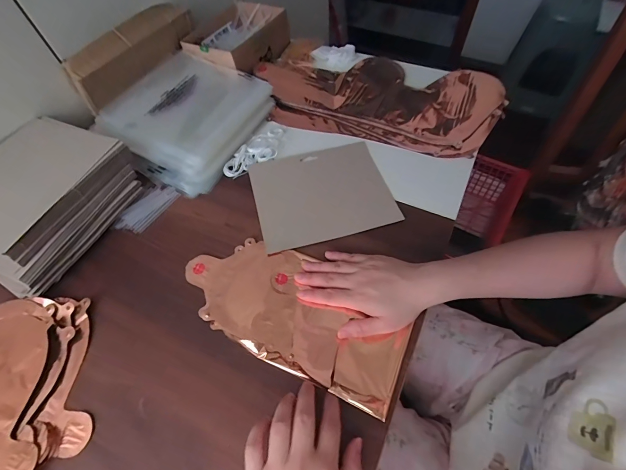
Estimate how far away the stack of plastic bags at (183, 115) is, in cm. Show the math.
Opposite edges: (235, 70), (152, 180)
Actual span ≈ 22.9 cm
Apparent span = √((235 - 152)² + (180 - 70)²) = 138 px
Focal length ≈ 310 px
Distance = focal length · actual span / apparent span = 310 · 22.9 / 138 = 51.4 cm
